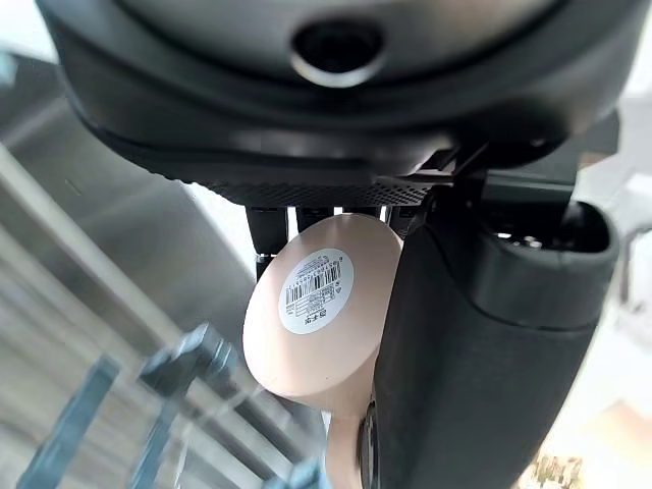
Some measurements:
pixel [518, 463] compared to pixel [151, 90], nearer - Pixel [151, 90]
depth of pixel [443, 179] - 8 cm
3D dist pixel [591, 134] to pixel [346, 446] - 10 cm
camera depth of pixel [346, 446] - 10 cm
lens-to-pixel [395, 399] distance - 8 cm
